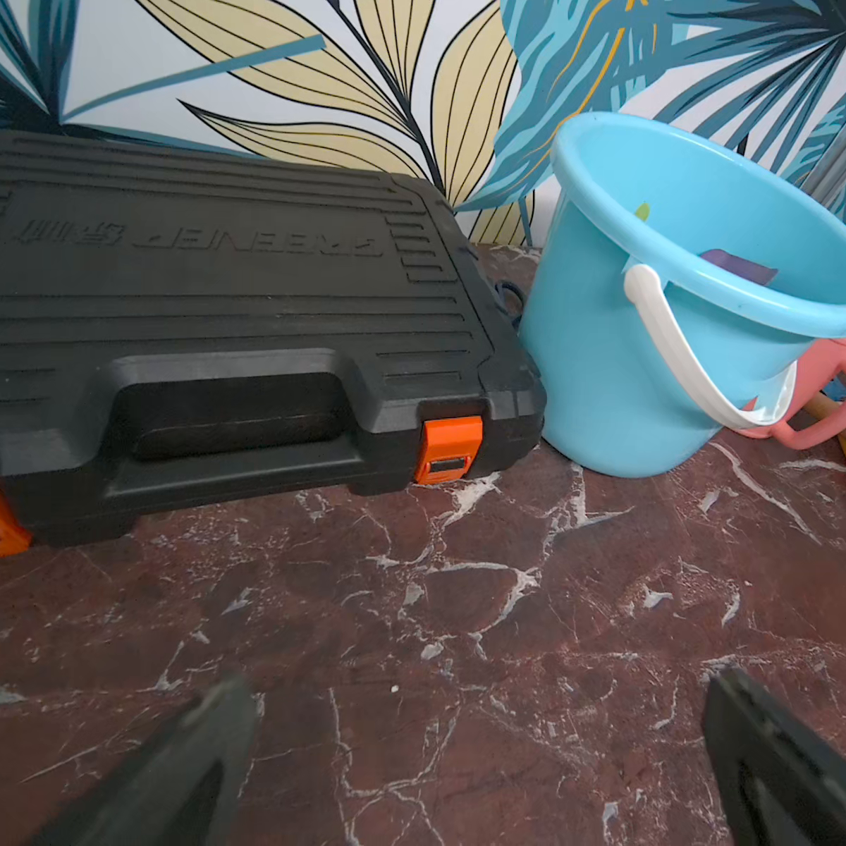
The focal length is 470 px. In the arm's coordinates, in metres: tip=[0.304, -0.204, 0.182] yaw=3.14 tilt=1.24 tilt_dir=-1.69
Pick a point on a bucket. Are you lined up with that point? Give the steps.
Bucket: at (660, 342)
Spot straight below the gripper: (364, 805)
Error right in the picture ≈ 0.101 m
Error up in the picture ≈ 0.161 m
Picture right, in the arm's axes = (cos(yaw), sin(yaw)) = (cos(3.14), sin(3.14)) = (-1.000, 0.002)
Picture up, in the arm's axes = (-sin(yaw), cos(yaw)) = (-0.002, -1.000)
Move = error right * picture right + error up * picture up = 0.101 * (-1.000, 0.002) + 0.161 * (-0.002, -1.000) = (-0.101, -0.161) m
Target = tip + move = (0.304, -0.204) + (-0.101, -0.161) = (0.203, -0.365) m
Distance to move = sqrt((-0.101)^2 + (-0.161)^2) = 0.190 m
Lined up (within 0.02 m)? 0.190 >= 0.02, so no
